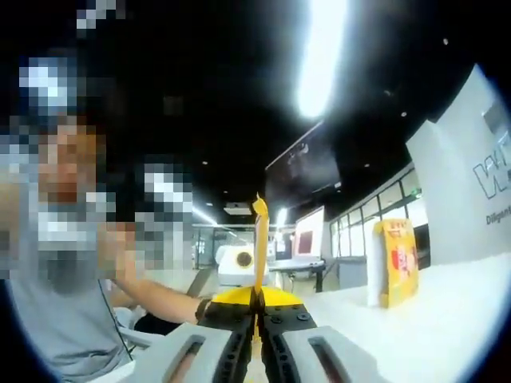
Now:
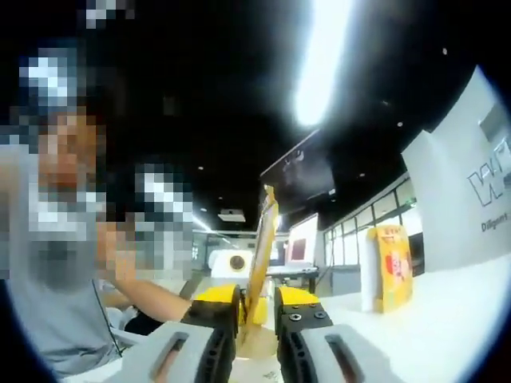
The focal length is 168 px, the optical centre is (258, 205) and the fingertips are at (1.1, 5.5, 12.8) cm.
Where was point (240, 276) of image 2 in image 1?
[247, 273]
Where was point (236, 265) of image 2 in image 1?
[243, 262]
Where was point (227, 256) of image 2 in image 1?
[235, 252]
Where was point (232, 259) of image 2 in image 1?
[239, 256]
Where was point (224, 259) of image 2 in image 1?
[231, 256]
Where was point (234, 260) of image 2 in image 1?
[241, 257]
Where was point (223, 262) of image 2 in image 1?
[231, 259]
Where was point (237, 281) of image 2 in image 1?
[245, 278]
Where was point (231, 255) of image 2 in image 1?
[238, 252]
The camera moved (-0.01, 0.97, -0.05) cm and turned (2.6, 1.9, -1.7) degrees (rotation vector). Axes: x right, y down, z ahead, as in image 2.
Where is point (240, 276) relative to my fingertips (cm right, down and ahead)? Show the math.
In image 1: (247, 273)
Lens distortion: small
Corrected for the turn = (247, 273) rotated by (-2.6, -1.9, 1.7) degrees = (239, 282)
Disparity in y = 282 - 276 = 6 px, too small to triangulate
Estimated depth ≈ 24.0 cm
Right of the camera ≈ -2.8 cm
Down from the camera ≈ 10.8 cm
From the fingertips = (right, down, depth) - fingertips = (-2.8, 10.8, 24.0) - (1.1, 5.5, 12.8) = (-3.9, 5.3, 11.2) cm
Between the fingers? no
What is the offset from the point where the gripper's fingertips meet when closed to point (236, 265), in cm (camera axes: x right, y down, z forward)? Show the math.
In image 1: (243, 262)
Lens distortion: small
Corrected for the turn = (243, 262) rotated by (-2.6, -1.9, 1.7) degrees = (235, 270)
Disparity in y = 270 - 265 = 5 px, too small to triangulate
Estimated depth ≈ 25.3 cm
Right of the camera ≈ -3.5 cm
Down from the camera ≈ 9.4 cm
From the fingertips = (right, down, depth) - fingertips = (-3.5, 9.4, 25.3) - (1.1, 5.5, 12.8) = (-4.6, 3.9, 12.5) cm
Between the fingers? no
